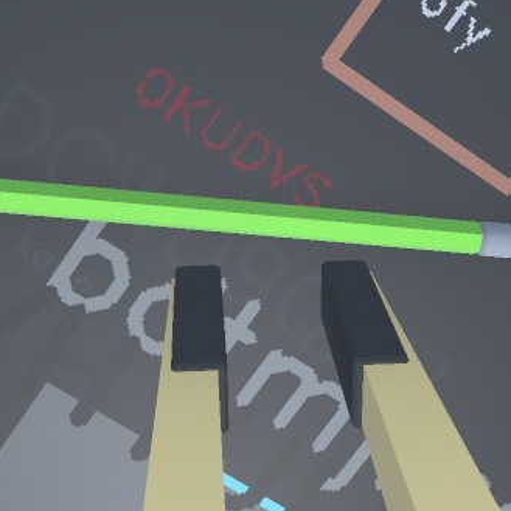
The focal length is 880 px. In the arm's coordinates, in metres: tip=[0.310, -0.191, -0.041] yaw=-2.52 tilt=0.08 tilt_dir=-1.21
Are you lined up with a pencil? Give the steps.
Pencil: pixel (199, 213)
Spot straight below the gripper: (254, 230)
Offset right in the image: about -0.012 m
Offset up in the image: about 0.005 m
Image right, in the arm's axes = (cos(yaw), sin(yaw)) = (cos(-2.52), sin(-2.52)) = (-0.813, -0.582)
Image up, in the arm's axes = (-sin(yaw), cos(yaw)) = (0.582, -0.813)
Move = offset right * image right + offset up * image up = -0.012 * (-0.813, -0.582) + 0.005 * (0.582, -0.813) = (0.013, 0.003) m
Target = tip + move = (0.310, -0.191) + (0.013, 0.003) = (0.323, -0.188) m
Distance to move = sqrt(0.013^2 + 0.003^2) = 0.013 m
Lined up (within 0.02 m)? 0.013 < 0.02, so yes
